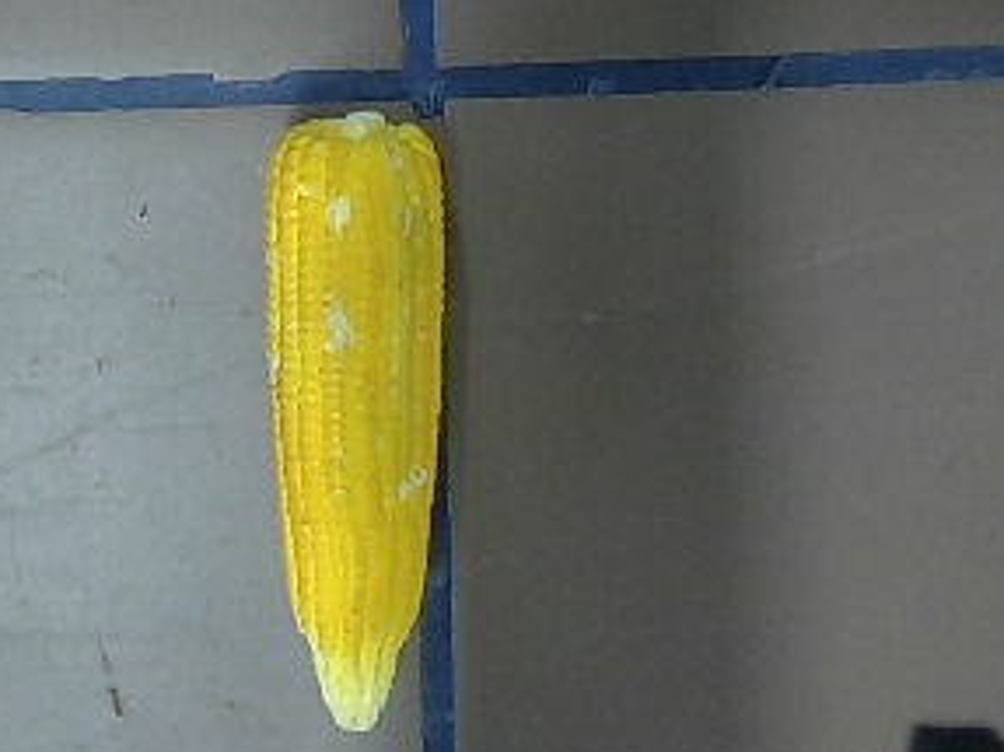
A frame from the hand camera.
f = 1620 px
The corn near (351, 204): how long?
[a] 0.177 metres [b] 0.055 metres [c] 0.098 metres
a
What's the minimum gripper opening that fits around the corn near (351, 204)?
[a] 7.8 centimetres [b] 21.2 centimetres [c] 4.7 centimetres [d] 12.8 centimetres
c
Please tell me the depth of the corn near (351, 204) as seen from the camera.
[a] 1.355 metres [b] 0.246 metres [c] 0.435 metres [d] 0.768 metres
c
